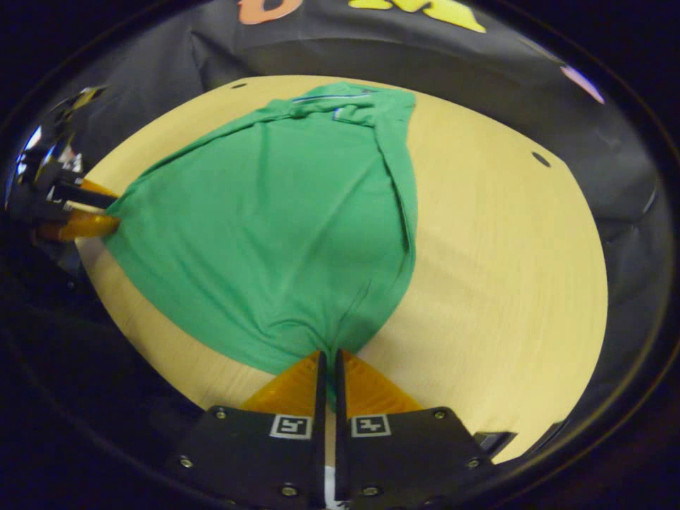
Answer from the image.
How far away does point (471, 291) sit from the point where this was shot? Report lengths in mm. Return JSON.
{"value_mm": 157}
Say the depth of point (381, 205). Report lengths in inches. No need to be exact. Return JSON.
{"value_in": 8}
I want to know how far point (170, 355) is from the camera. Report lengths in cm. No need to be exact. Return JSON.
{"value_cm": 13}
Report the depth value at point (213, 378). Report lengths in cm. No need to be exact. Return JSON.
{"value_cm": 13}
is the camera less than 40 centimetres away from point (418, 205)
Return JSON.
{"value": true}
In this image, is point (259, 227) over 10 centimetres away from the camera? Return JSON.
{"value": true}
